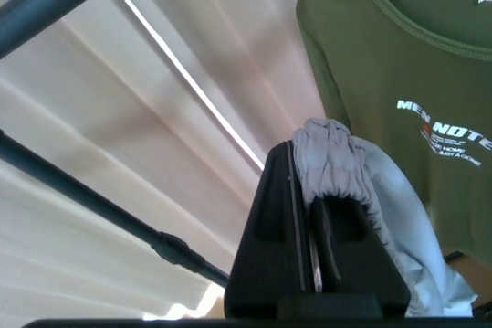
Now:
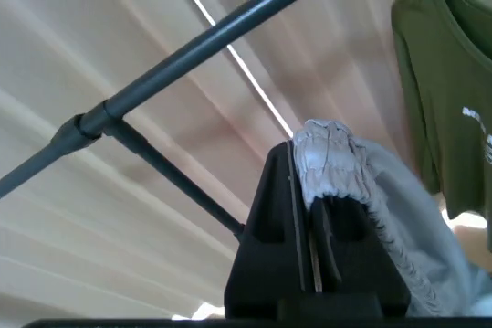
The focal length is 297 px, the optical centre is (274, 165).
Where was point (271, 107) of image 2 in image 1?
[201, 95]
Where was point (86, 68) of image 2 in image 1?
out of view
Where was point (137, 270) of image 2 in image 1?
[58, 288]
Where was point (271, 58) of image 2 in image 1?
[197, 37]
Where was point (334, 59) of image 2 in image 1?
[271, 41]
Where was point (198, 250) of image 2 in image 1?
[132, 260]
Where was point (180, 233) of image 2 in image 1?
[108, 242]
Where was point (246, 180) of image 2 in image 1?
[180, 179]
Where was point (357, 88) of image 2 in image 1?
[297, 74]
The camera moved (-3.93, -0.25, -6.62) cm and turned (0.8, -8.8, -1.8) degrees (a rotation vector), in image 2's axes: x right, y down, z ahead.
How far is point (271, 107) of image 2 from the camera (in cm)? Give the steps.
In image 1: (201, 95)
Lens distortion: small
Corrected for the turn = (201, 95) rotated by (-0.8, 8.8, 1.8) degrees = (250, 100)
Parallax in x = 250 - 271 = -21 px
Pixels from centre = 250 - 274 = -24 px
Depth = (focal length * move right - pixels from centre * move ahead) / parallax = (297 * (-3.93) - (-24) * (-6.62)) / (-21) = (-1167.21 - 158.88) / (-21) = -1326.09 / (-21) = 63.1 cm
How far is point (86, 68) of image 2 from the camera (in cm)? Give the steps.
In image 1: out of view, so can't triangulate
Estimated depth ≈ 55.4 cm
